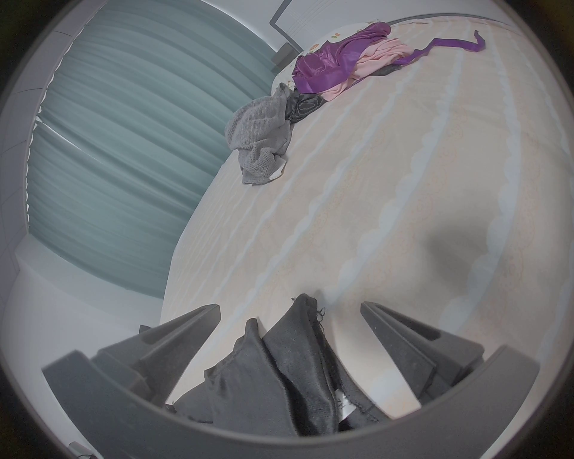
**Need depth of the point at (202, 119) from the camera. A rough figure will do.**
I'd say 102 cm.

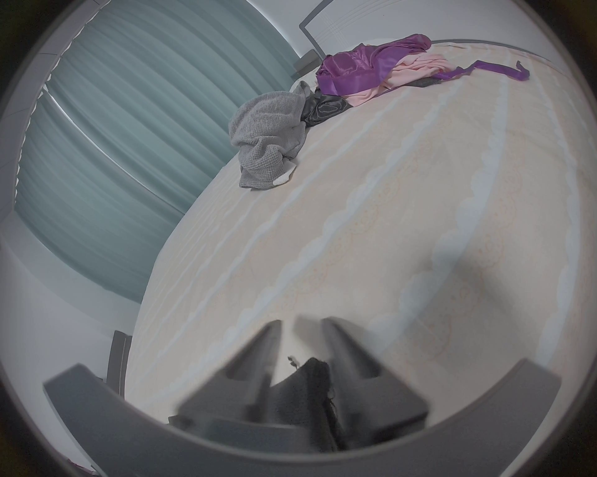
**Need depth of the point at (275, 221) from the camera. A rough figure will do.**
I'd say 18 cm.

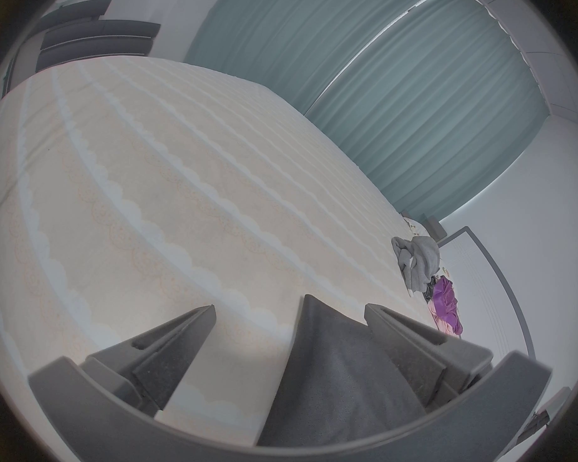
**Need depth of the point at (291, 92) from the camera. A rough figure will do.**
I'd say 112 cm.

